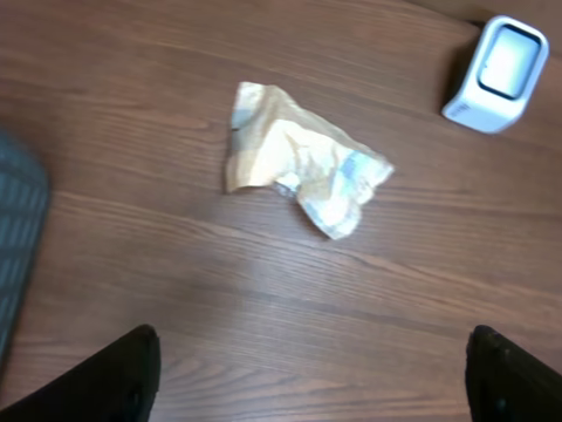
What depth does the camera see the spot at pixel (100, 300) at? 17.5 in
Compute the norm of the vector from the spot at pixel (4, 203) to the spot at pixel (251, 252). 9.7 in
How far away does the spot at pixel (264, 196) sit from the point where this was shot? 19.0 in
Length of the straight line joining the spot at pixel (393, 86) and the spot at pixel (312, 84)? 4.7 in
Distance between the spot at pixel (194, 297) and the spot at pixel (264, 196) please 5.8 in
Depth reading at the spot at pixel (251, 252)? 18.6 in
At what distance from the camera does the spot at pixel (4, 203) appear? 13.0 in
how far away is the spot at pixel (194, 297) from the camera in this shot 18.0 in
